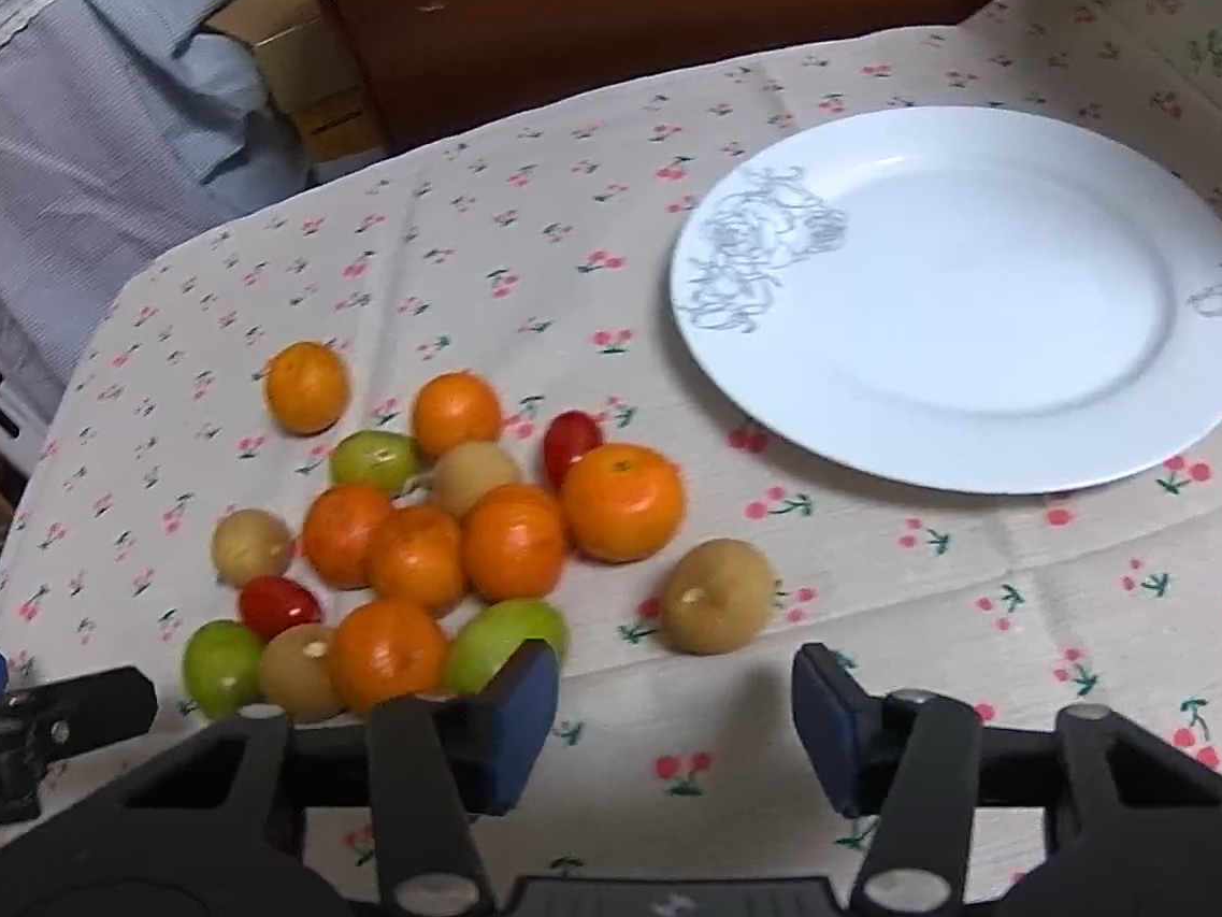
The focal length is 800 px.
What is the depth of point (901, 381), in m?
0.237
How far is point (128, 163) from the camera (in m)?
0.513
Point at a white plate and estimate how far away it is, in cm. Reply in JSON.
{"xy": [952, 299], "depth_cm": 25.5}
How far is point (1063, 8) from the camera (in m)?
0.332
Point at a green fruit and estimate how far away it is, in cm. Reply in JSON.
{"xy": [505, 619], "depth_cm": 19.0}
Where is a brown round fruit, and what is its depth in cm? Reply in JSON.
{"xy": [720, 585], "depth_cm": 18.6}
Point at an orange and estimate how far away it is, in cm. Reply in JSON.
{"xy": [624, 498], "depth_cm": 20.8}
